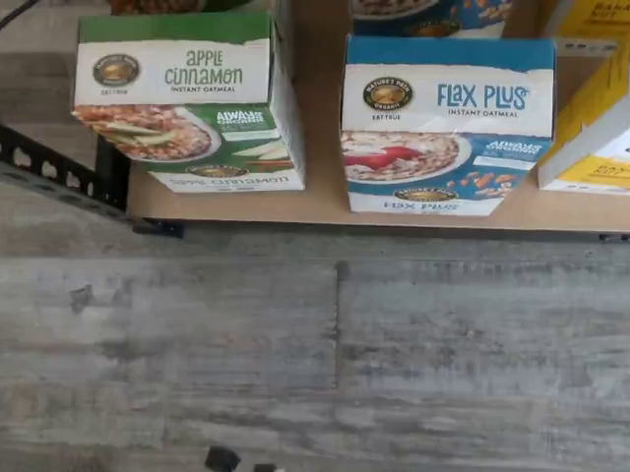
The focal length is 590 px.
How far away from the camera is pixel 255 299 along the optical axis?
631 millimetres

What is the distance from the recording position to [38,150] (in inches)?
17.17

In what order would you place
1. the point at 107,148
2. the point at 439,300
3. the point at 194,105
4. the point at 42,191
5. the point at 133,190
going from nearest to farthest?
the point at 194,105 → the point at 42,191 → the point at 107,148 → the point at 133,190 → the point at 439,300

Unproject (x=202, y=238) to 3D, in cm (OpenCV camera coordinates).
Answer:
(-13.2, -0.9, 64.4)

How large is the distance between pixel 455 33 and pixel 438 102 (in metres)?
0.176

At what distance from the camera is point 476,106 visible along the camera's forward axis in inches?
13.63

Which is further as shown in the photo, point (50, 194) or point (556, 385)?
point (556, 385)

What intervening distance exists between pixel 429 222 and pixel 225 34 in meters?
0.260

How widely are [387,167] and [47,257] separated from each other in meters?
0.433

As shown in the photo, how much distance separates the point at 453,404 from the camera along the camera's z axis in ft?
1.962

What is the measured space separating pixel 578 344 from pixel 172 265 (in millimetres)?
427

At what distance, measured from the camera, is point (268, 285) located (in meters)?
0.631

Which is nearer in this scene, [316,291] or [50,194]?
[50,194]

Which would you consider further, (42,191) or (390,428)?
(390,428)

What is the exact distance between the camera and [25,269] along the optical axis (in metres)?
0.660

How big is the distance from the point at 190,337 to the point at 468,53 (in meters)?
0.418

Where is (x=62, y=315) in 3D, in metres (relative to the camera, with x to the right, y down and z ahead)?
(-0.284, 0.074, 0.650)

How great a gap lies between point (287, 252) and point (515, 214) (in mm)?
234

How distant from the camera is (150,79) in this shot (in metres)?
0.368

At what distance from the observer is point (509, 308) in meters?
0.604

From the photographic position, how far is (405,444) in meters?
0.599

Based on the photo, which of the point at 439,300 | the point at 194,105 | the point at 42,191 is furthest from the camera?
the point at 439,300

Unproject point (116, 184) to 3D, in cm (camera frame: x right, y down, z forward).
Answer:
(-19.0, -5.7, 54.8)
